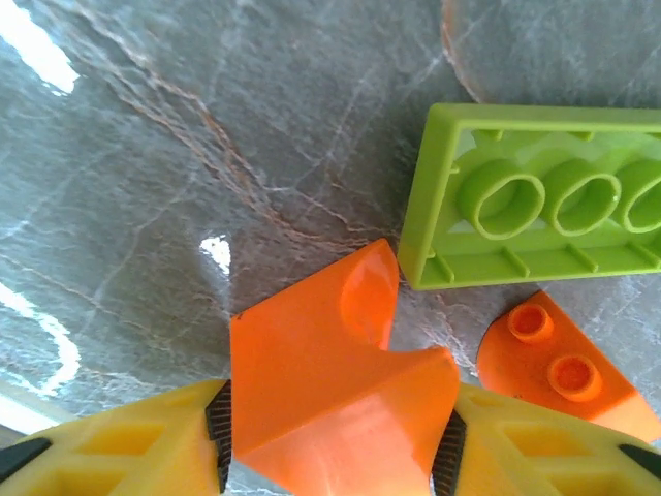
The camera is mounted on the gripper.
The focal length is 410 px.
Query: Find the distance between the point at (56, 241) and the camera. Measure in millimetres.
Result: approximately 70 mm
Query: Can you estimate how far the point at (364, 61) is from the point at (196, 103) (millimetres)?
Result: approximately 27 mm
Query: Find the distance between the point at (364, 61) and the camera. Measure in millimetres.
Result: approximately 63 mm
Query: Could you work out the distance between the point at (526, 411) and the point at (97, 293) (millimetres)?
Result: approximately 83 mm
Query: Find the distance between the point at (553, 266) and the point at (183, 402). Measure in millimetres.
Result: approximately 78 mm
